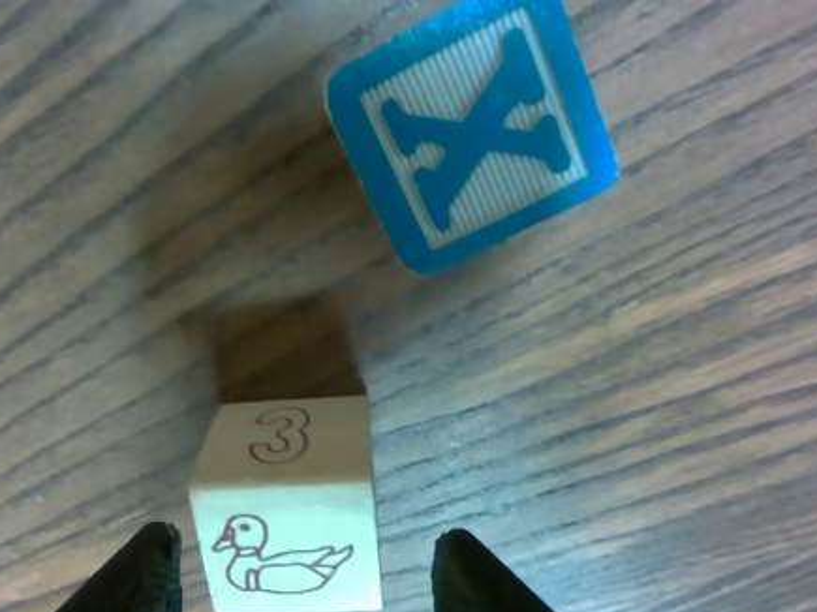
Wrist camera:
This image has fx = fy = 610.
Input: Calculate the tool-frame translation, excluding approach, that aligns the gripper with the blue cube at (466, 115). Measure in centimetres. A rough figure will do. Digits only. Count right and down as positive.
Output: 2, -6
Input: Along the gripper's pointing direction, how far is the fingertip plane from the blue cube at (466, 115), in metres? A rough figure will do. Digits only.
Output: 0.01
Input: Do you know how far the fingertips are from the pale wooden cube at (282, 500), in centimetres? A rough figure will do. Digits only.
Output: 1
